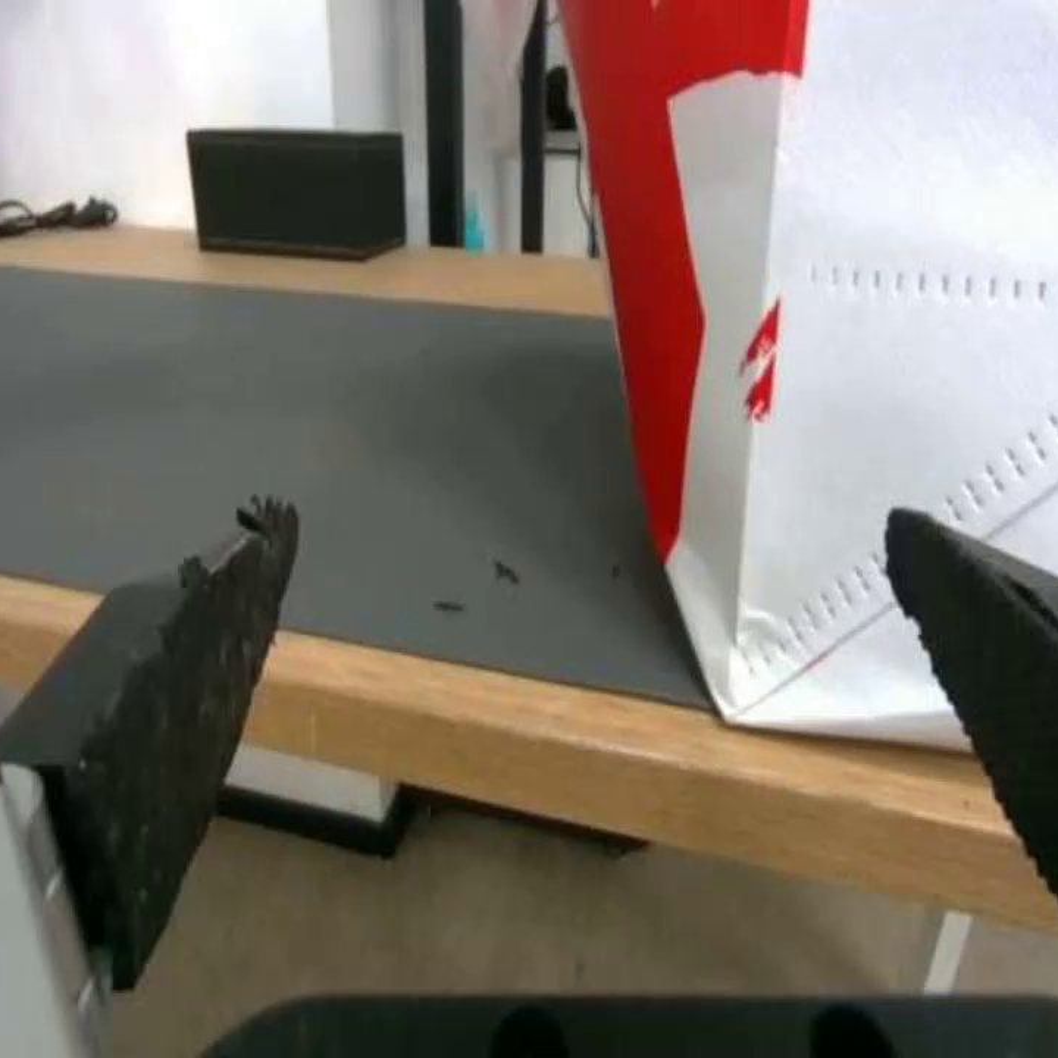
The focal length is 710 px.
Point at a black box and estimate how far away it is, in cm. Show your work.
Position in the image: (274, 188)
Edges: (193, 191), (403, 197)
Apparent span = √((403 - 193)² + (197 - 191)²) = 210 px
Actual span ≈ 22.7 cm
Distance = focal length × actual span / apparent span = 710 × 22.7 / 210 = 76.7 cm
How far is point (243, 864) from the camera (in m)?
1.184
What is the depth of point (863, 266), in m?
0.185
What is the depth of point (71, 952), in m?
0.069
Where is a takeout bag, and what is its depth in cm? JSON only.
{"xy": [920, 252], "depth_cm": 18.0}
